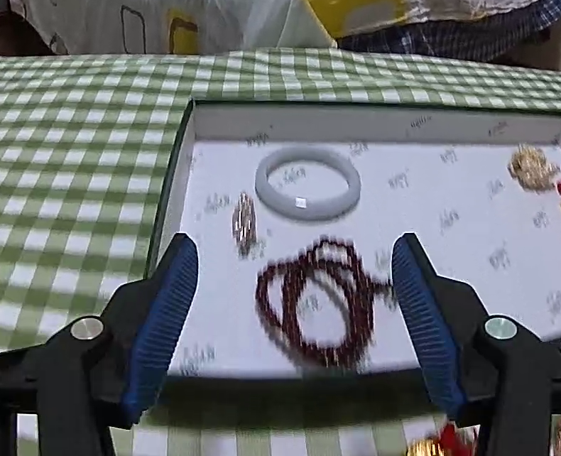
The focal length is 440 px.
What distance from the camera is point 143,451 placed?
165mm

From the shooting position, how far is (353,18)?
1.738 feet

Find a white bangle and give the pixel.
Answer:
(307, 184)

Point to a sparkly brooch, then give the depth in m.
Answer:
[245, 221], 0.266 m

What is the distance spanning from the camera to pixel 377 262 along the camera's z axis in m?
0.248

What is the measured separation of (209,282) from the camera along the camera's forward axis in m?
0.231

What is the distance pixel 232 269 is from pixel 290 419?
0.090m

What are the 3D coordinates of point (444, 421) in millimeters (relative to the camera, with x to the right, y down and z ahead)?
(72, 93, 179)

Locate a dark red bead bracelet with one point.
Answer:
(318,310)

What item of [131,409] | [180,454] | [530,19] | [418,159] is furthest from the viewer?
[530,19]

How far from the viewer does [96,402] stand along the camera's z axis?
68 mm

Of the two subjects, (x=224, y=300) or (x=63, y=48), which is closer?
(x=224, y=300)

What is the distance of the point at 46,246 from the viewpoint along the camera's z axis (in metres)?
0.240

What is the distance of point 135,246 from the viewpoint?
0.248 meters

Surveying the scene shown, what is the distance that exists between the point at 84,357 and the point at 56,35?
1.354m

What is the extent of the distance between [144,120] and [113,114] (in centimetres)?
3.1

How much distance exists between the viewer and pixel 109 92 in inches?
14.41

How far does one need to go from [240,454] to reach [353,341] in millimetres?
76

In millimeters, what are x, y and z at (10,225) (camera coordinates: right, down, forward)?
(-175, 7, 247)

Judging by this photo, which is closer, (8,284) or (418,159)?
(8,284)
